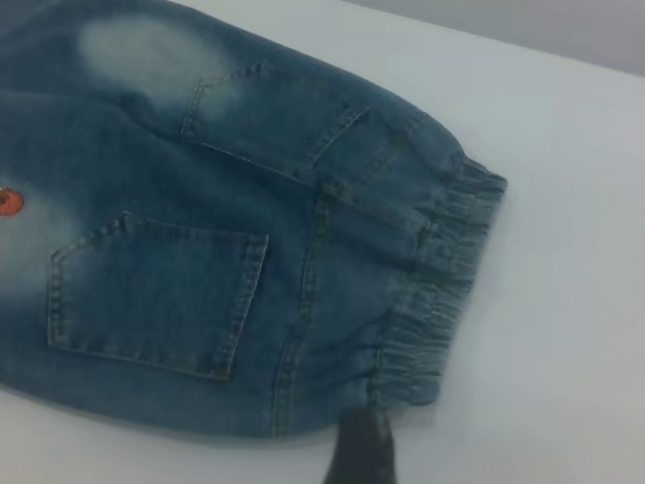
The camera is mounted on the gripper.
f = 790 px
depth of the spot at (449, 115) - 68 centimetres
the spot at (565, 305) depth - 54 centimetres
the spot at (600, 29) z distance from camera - 79 centimetres
